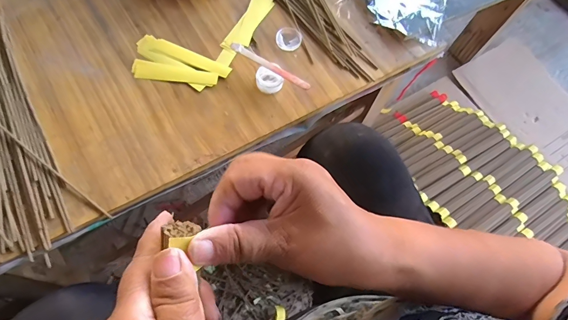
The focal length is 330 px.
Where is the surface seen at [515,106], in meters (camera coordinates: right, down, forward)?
(0.712, -0.163, 1.018)

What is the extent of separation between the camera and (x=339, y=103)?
0.484 m

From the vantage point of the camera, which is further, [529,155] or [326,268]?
[529,155]

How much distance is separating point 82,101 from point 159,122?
0.100 metres

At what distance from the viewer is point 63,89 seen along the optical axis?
1.404 ft

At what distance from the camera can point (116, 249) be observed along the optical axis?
2.516ft

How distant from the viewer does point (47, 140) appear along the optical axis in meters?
0.396

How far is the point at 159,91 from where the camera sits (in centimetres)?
44.5

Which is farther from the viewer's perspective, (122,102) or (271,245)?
(122,102)

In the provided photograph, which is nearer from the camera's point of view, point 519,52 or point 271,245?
point 271,245

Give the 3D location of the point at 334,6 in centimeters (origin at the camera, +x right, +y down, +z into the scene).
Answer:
(8.0, -24.2, 52.5)

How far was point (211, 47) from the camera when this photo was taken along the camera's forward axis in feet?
1.572

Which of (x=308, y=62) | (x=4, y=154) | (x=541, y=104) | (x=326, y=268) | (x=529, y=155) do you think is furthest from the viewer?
(x=541, y=104)

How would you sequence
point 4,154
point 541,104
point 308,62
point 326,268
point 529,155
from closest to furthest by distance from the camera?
point 326,268
point 4,154
point 308,62
point 529,155
point 541,104

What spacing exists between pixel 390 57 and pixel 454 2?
15.0cm

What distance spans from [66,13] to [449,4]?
578mm

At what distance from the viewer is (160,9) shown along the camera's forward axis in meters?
0.500

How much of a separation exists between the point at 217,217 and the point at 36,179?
11.99 inches

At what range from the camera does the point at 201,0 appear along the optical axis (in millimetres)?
515

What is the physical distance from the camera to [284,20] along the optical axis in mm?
510

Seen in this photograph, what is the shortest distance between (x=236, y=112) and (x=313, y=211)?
0.291m

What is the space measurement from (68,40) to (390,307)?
512 millimetres

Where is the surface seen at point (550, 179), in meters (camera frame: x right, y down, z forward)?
(0.601, 0.043, 0.746)
